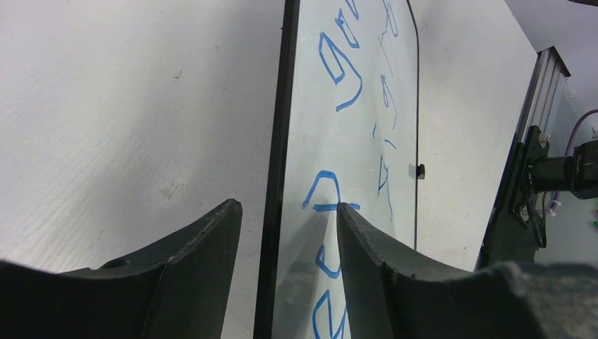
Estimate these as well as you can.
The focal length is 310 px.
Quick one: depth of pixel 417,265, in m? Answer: I'd estimate 0.074 m.
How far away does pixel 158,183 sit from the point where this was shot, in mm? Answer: Pixel 158,183 sits about 258 mm away.
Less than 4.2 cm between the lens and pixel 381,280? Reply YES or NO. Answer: NO.
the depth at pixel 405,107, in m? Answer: About 0.314 m from the camera.
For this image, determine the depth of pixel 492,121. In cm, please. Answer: I'd estimate 52.3 cm.
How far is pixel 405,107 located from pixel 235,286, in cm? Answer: Somewhere around 24.4 cm.
